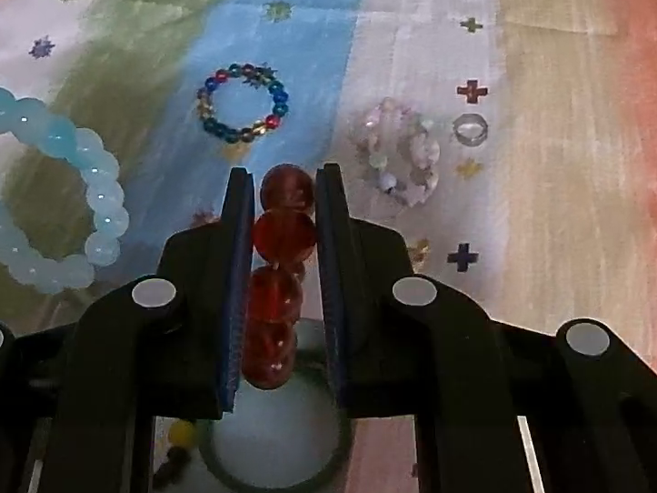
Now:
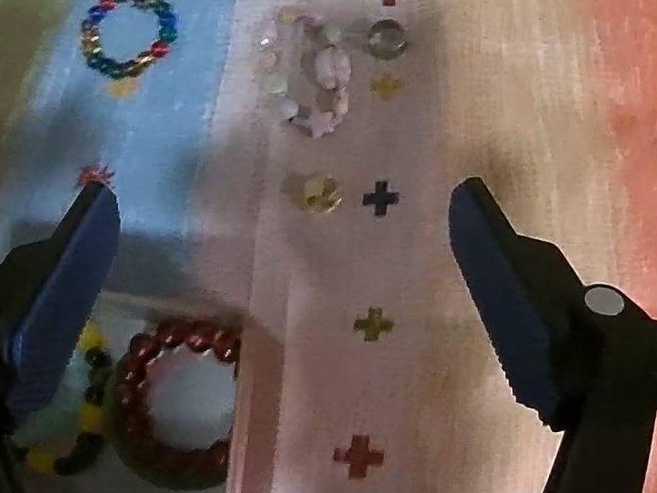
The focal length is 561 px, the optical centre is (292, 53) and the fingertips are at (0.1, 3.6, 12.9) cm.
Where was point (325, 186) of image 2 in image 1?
[418, 244]
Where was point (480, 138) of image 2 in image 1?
[543, 216]
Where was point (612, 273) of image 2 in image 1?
[648, 331]
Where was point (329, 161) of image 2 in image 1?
[421, 225]
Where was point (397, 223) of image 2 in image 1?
[476, 278]
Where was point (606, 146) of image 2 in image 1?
[644, 228]
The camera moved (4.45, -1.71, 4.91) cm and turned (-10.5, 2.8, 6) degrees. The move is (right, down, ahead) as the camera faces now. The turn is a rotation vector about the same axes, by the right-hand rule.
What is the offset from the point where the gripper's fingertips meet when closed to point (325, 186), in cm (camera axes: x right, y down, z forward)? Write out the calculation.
In image 1: (418, 244)
Lens distortion: too large to triangulate
Depth: about 24.8 cm
Right of the camera = (x - centre x) * depth / focal length = (325 - 292) * 24.8 / 561 = 1.5 cm
Down from the camera = (y - centre y) * depth / focal length = (186 - 53) * 24.8 / 561 = 5.9 cm
Offset = (right, down, depth) - fingertips = (1.5, 5.9, 24.8) - (0.1, 3.6, 12.9) = (1.4, 2.3, 11.9) cm
Between the fingers? no
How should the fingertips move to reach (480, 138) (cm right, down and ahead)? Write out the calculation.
In image 1: (543, 216)
Lens distortion: too large to triangulate
Depth: about 24.8 cm
Right of the camera: about 8.7 cm
Down from the camera: about 4.0 cm
Offset = (right, down, depth) - fingertips = (8.7, 4.0, 24.8) - (0.1, 3.6, 12.9) = (8.6, 0.4, 11.9) cm
Between the fingers? no
